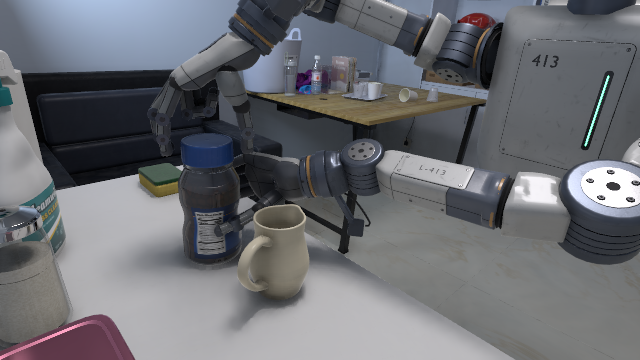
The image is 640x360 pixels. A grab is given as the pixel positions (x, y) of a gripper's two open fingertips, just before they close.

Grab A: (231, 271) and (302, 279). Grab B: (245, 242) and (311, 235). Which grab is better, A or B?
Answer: B

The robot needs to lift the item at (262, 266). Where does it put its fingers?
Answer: [[248, 238], [309, 244]]

